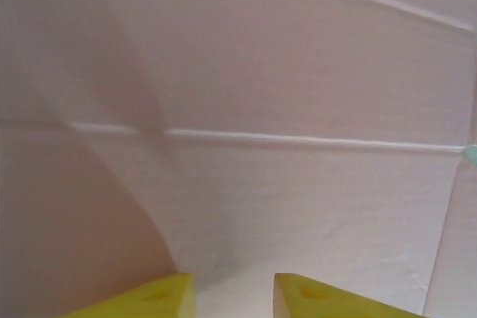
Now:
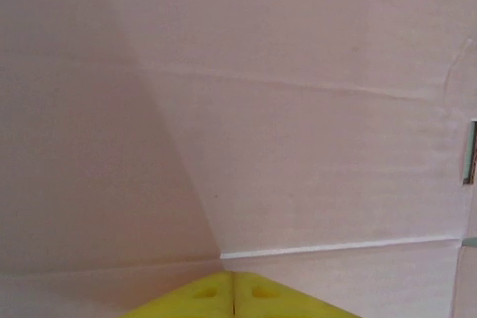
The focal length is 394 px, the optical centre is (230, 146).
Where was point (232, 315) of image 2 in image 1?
on the gripper
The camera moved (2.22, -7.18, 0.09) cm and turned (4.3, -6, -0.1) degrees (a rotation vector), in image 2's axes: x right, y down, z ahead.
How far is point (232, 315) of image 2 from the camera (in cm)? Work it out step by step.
In image 1: it moves with the camera, so can't triangulate
Depth by eye: about 6.9 cm
